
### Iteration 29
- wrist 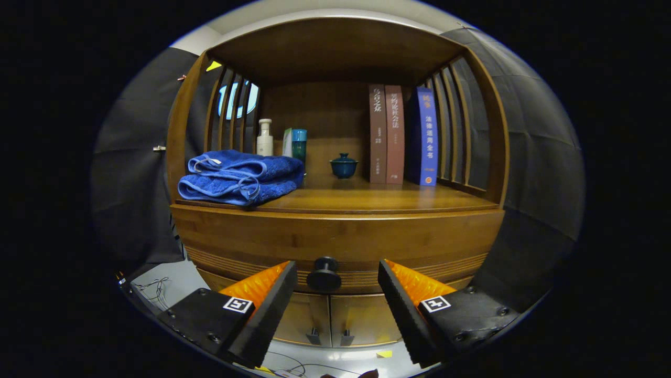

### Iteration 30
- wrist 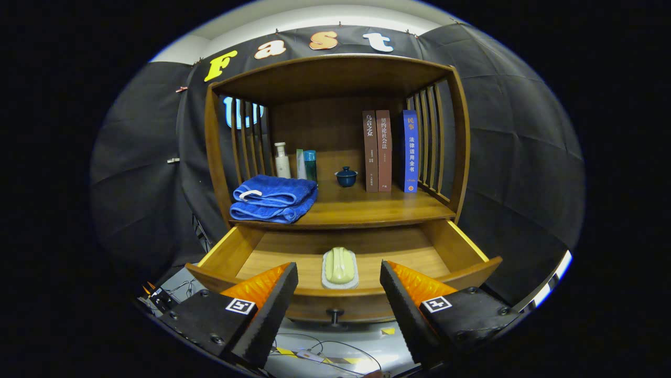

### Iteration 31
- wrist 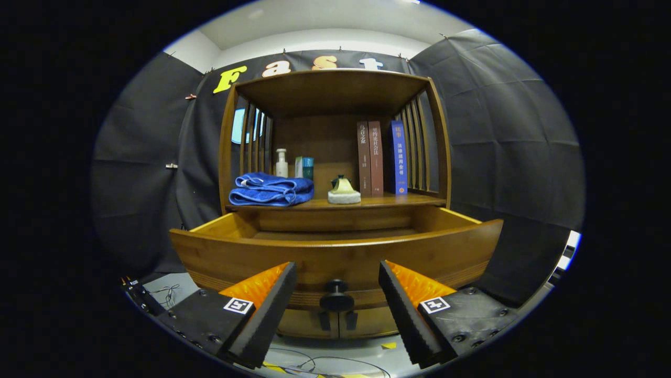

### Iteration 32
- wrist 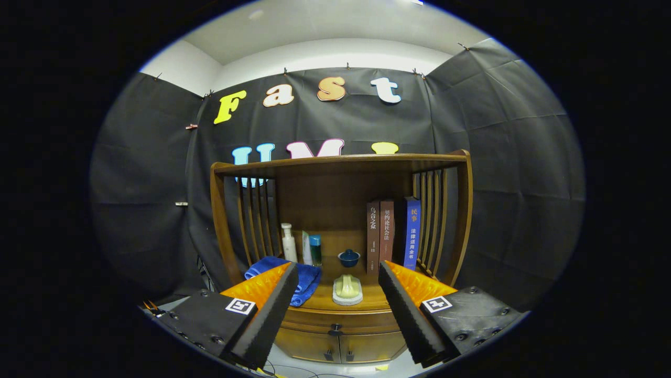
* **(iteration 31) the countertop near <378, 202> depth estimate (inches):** 15
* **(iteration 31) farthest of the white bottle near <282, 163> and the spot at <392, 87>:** white bottle near <282, 163>
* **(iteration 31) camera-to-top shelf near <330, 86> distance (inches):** 16
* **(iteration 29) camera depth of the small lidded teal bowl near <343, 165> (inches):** 16
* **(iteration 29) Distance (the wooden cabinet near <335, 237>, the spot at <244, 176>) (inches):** 6
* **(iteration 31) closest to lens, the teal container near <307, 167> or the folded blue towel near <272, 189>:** folded blue towel
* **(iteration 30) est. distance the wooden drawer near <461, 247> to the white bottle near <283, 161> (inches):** 22
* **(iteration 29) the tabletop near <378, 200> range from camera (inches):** 9
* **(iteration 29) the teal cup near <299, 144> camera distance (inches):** 15
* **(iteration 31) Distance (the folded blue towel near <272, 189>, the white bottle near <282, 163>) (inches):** 10
